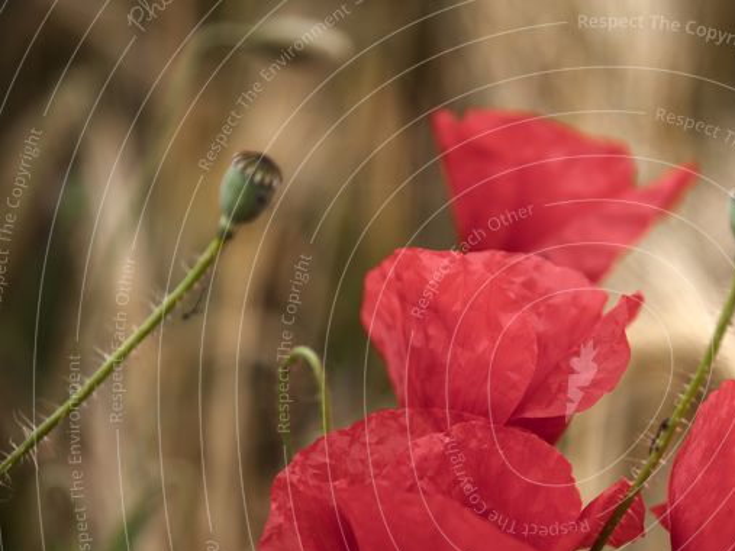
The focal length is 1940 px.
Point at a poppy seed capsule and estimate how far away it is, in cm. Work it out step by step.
Pixel: (248, 187)
Edge pixels: (228, 228), (264, 155)
Size in the image = √((264 - 228)² + (228 - 155)²) = 81 px
Real size ≈ 1.6 cm
Distance from the camera = focal length · real size / size in the image = 1940 · 1.6 / 81 = 38.3 cm
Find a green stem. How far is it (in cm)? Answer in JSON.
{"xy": [624, 508], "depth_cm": 36.1}
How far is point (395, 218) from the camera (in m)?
0.529
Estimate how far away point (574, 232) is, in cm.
45.6
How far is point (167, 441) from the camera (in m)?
0.559
